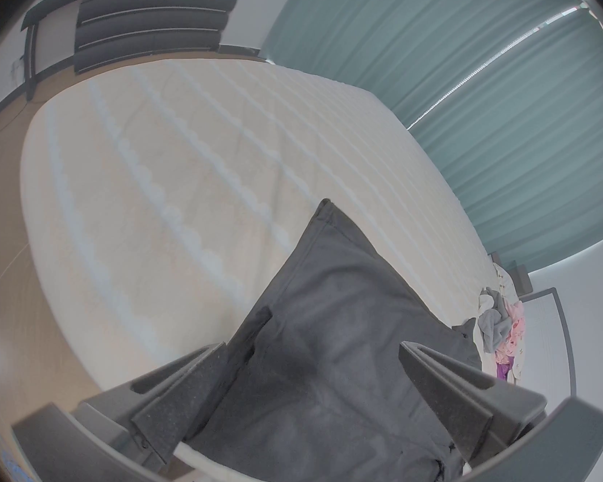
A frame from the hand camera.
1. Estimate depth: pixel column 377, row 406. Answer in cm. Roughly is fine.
15
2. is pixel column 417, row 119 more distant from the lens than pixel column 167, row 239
Yes.
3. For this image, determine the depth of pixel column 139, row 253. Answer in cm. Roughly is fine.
13
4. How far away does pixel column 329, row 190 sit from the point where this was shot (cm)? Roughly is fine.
28
